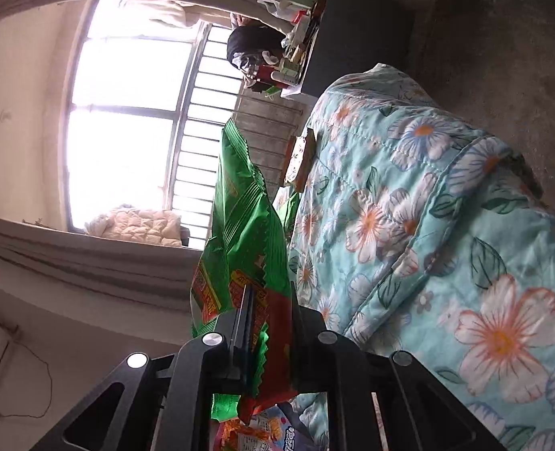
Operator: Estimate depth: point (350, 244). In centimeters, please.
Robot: 21.7 centimeters
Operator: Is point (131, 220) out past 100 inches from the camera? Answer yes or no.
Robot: no
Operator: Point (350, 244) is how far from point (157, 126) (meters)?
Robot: 2.468 meters
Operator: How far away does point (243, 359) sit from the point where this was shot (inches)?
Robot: 2.7 inches
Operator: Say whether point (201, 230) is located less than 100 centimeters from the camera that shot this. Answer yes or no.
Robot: no
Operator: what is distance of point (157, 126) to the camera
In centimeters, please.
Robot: 210.2 centimeters
